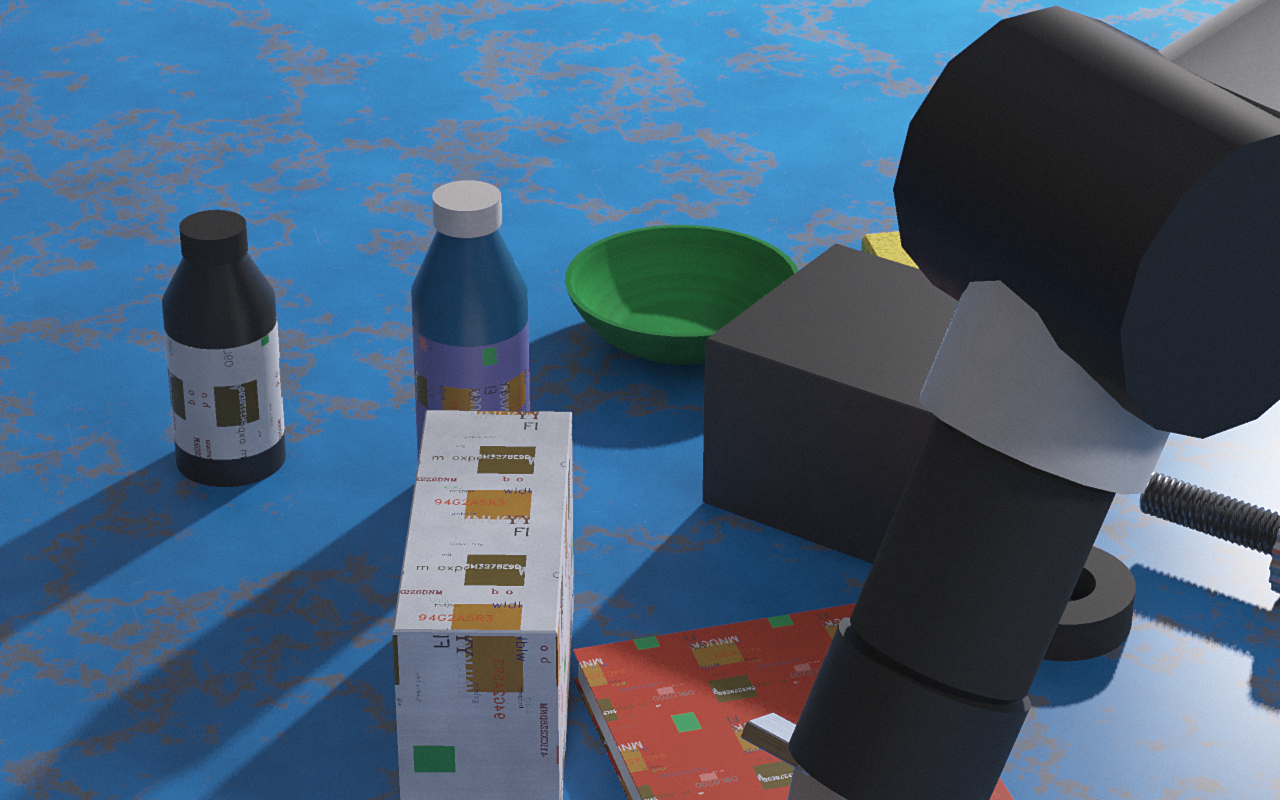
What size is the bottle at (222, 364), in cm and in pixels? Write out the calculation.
True size: about 13.0 cm
Endpoints: (211, 210), (232, 486)
Size in pixels = sqrt((232 - 211)^2 + (486 - 210)^2) = 277 px
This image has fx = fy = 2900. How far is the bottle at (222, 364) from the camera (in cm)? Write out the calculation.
Depth = focal length * true size / size in pixels = 2900 * 13.0 / 277 = 136.1 cm
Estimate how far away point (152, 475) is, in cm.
135.3
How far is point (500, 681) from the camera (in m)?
1.09
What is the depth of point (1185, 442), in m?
1.38
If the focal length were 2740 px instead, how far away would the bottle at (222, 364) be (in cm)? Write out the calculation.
Depth = focal length * true size / size in pixels = 2740 * 13.0 / 277 = 128.6 cm
